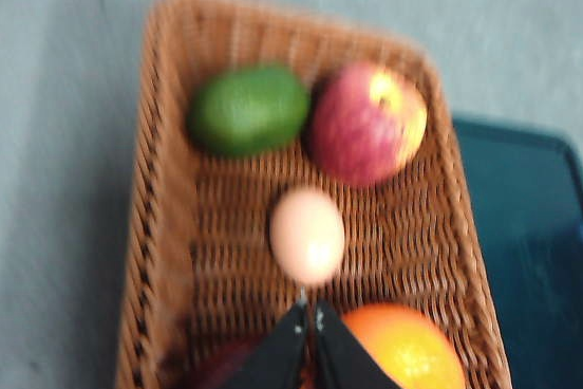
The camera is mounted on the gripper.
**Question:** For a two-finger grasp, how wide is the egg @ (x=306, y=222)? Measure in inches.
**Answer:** 1.7 inches

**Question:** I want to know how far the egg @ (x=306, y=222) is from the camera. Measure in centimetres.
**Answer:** 27.3 centimetres

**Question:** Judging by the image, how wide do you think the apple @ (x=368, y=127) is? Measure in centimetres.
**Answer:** 6.9 centimetres

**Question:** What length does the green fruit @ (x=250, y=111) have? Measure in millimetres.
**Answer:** 76 millimetres

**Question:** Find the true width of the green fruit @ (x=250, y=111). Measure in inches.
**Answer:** 1.9 inches

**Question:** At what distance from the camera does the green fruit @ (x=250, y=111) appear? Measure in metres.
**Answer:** 0.271 metres

